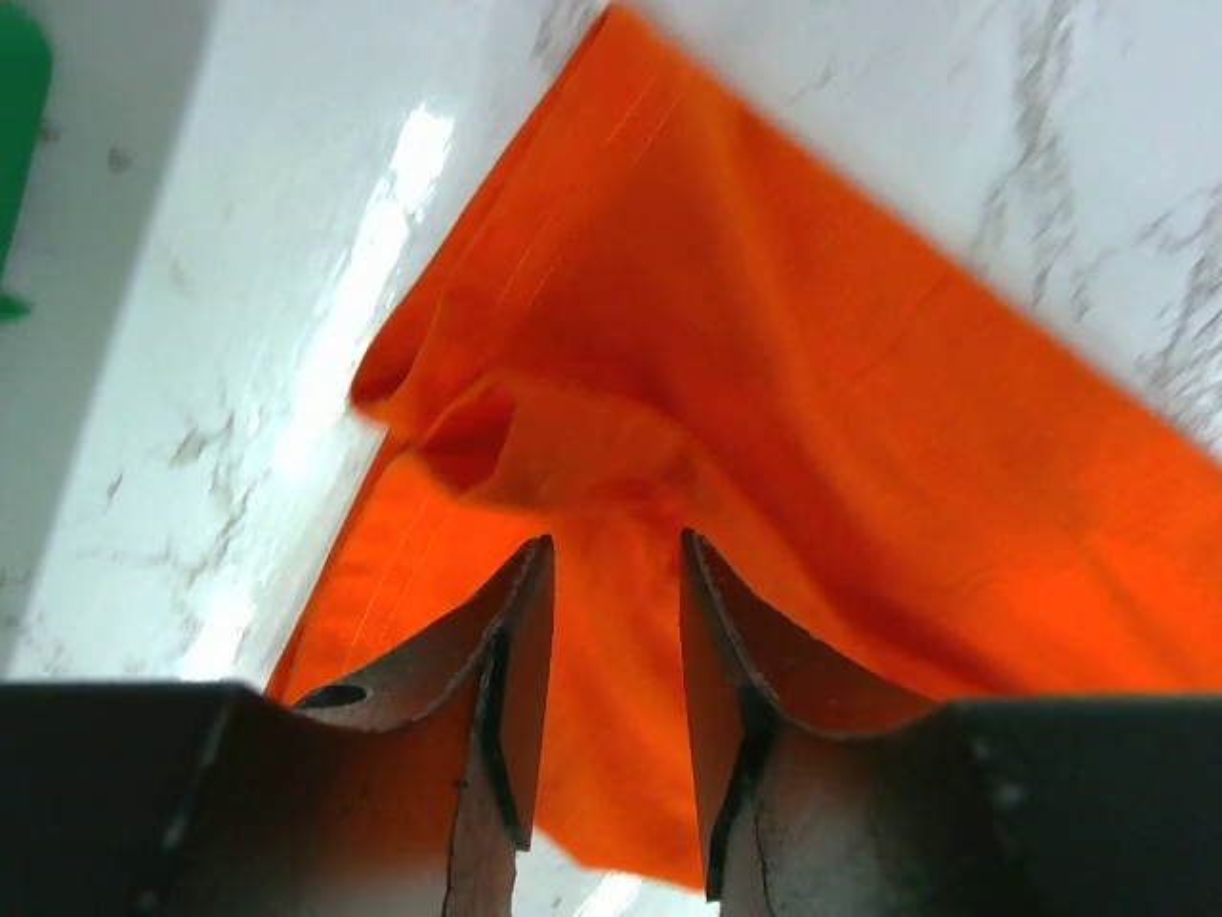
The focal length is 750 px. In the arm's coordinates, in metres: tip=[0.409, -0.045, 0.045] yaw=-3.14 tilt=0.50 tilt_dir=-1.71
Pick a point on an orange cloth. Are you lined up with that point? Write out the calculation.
Orange cloth: pixel (669, 329)
Spot straight below the gripper: (606, 503)
Offset right in the image ≈ 0.014 m
Offset up in the image ≈ 0.039 m
Image right, in the arm's axes = (cos(yaw), sin(yaw)) = (cos(-3.14), sin(-3.14)) = (-1.000, -0.002)
Image up, in the arm's axes = (-sin(yaw), cos(yaw)) = (0.002, -1.000)
Move = offset right * image right + offset up * image up = 0.014 * (-1.000, -0.002) + 0.039 * (0.002, -1.000) = (-0.014, -0.039) m
Goal = tip + move = (0.409, -0.045) + (-0.014, -0.039) = (0.395, -0.084) m
Distance to move = sqrt((-0.014)^2 + (-0.039)^2) = 0.041 m
Lined up (within 0.02 m)? 0.041 >= 0.02, so no
